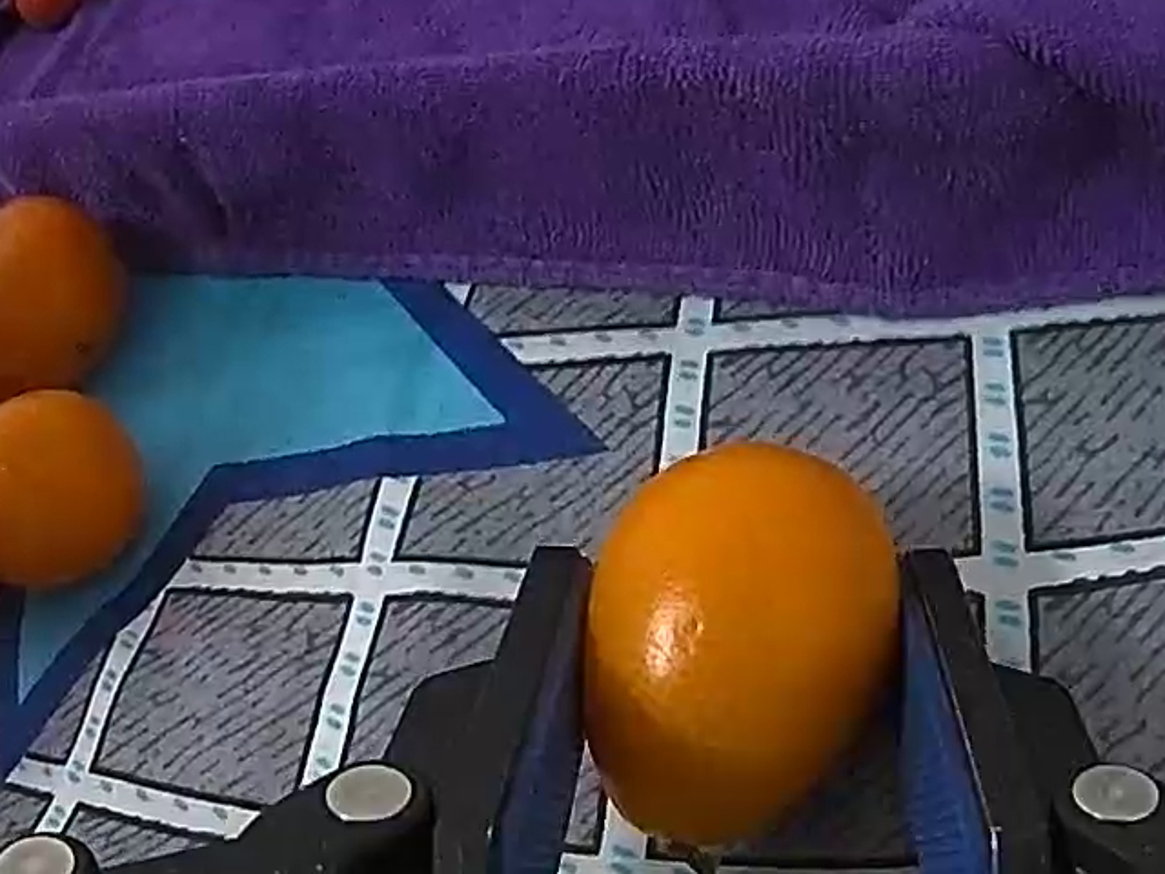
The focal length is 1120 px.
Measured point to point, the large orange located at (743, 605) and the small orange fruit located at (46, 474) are 12 centimeters apart.
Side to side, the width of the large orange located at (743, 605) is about 3 centimeters.
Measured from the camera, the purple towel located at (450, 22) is 23 centimeters away.
